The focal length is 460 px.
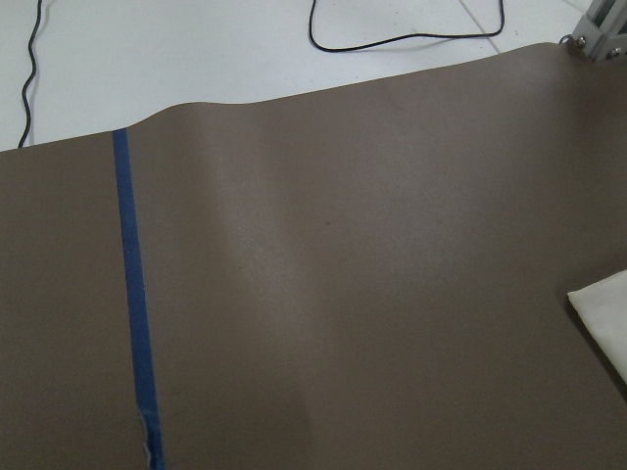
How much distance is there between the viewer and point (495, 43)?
54.9cm

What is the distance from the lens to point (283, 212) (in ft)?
0.96

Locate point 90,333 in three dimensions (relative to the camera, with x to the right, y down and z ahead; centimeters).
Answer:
(-12.3, 5.3, 25.1)

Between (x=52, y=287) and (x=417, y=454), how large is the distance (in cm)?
22.1

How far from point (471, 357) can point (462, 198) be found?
0.349ft

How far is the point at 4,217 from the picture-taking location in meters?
0.29

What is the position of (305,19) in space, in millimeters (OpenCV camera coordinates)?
(-11, -270, 563)

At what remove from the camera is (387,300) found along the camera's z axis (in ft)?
0.86

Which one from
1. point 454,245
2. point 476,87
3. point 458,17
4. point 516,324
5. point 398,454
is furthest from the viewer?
point 458,17

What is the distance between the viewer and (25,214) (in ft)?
0.95

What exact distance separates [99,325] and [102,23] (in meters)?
0.45

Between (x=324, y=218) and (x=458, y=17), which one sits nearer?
(x=324, y=218)

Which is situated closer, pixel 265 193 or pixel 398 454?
pixel 398 454

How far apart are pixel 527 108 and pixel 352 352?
0.23 metres

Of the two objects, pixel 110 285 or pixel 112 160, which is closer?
pixel 110 285

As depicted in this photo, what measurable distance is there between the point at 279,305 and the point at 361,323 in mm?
48

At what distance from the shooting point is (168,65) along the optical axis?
0.52 m

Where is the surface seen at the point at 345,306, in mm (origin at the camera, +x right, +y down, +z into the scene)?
(18, 40, 261)

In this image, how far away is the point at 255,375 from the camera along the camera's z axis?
0.24m

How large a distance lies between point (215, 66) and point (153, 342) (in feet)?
1.21

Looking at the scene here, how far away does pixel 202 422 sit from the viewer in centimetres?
22.9

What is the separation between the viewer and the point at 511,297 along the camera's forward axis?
0.871ft

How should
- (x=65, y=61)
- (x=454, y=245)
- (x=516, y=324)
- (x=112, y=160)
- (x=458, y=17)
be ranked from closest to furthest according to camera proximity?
(x=516, y=324) < (x=454, y=245) < (x=112, y=160) < (x=65, y=61) < (x=458, y=17)
